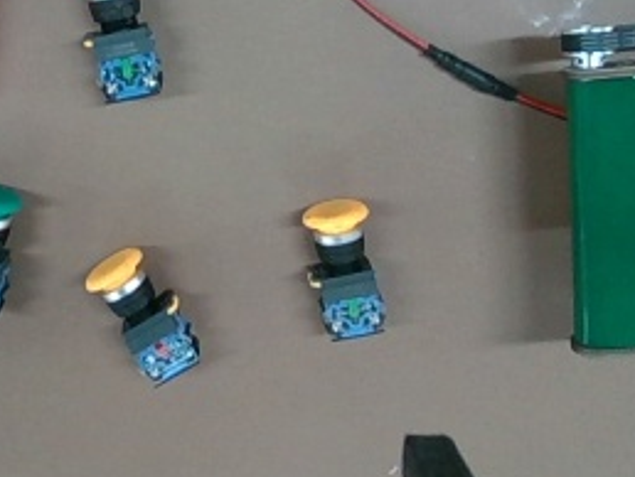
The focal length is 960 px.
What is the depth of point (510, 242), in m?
0.582
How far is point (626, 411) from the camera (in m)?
0.594
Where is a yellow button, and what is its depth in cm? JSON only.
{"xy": [340, 215], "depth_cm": 55.9}
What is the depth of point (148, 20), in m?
0.571
